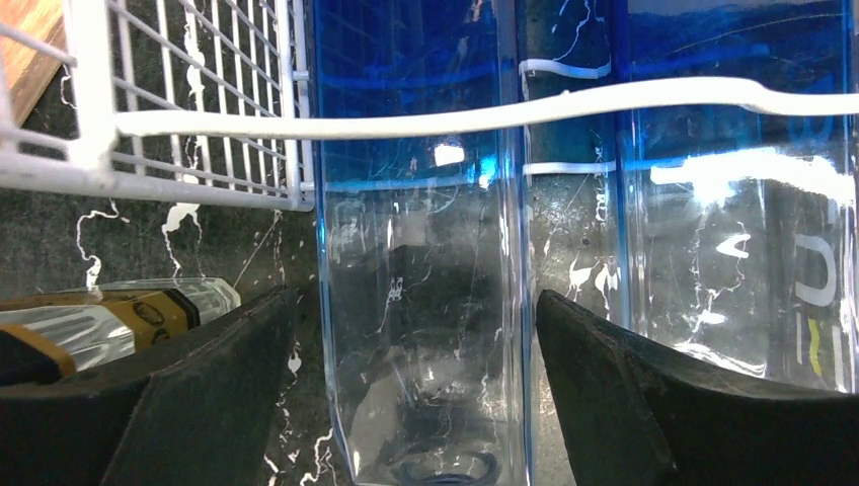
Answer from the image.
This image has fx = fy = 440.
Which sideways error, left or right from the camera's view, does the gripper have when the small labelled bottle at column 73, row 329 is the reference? right
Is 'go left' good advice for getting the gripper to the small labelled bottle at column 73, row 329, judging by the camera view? yes
